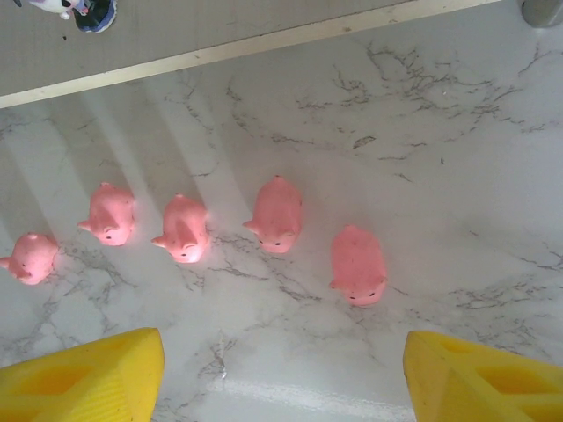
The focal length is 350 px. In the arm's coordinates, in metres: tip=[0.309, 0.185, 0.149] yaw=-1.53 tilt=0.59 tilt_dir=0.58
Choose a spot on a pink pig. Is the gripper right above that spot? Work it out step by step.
Pink pig: pixel (358, 265)
Spot straight below the gripper: (347, 290)
Offset right in the picture ≈ 0.007 m
Offset up in the picture ≈ 0.014 m
Picture right, in the arm's axes = (cos(yaw), sin(yaw)) = (cos(-1.53), sin(-1.53)) = (0.041, -0.999)
Picture up, in the arm's axes = (-sin(yaw), cos(yaw)) = (0.999, 0.041)
Move = offset right × picture right + offset up × picture up = 0.007 × (0.041, -0.999) + 0.014 × (0.999, 0.041) = (0.014, -0.006) m
Goal = tip + move = (0.309, 0.185) + (0.014, -0.006) = (0.323, 0.179) m
Distance to move = √(0.014² + (-0.006)²) = 0.015 m
Lined up (within 0.02 m)? 0.015 < 0.02, so yes
